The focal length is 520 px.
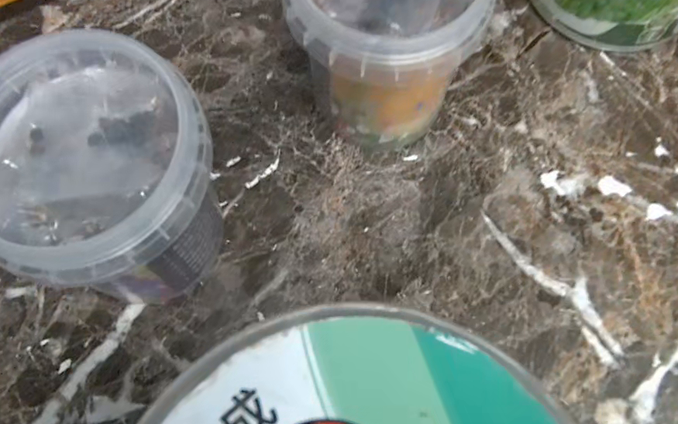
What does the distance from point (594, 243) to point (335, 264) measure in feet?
0.336

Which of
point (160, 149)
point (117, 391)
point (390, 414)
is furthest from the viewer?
point (117, 391)

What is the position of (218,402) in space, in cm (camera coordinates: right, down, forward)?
(-1.8, 2.7, 7.7)

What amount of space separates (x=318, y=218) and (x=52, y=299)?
0.335 ft

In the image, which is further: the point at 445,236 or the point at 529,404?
the point at 445,236

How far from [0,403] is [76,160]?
3.70 inches

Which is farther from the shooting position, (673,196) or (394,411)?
(673,196)

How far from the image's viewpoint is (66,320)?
0.638 feet

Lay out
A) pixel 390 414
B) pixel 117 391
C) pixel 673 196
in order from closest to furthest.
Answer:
pixel 390 414, pixel 117 391, pixel 673 196

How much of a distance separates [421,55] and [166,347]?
0.421 ft

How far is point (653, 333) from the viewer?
18.5 centimetres

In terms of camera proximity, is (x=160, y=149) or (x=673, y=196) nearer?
(x=160, y=149)

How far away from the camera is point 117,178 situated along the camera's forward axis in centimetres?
14.8

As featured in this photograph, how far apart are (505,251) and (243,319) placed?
0.337 ft

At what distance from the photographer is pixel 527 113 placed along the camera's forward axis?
0.223 metres

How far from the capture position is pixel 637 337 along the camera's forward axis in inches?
7.26

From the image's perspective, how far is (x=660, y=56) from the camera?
232 mm

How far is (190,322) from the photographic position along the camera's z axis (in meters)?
0.192

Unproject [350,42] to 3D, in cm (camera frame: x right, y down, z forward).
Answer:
(0.4, -4.6, 15.9)

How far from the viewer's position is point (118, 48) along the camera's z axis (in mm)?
157

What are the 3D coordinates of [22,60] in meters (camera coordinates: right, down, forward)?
(-0.089, -0.039, 0.158)

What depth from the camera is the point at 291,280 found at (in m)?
0.197

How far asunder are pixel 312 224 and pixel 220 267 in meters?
0.038
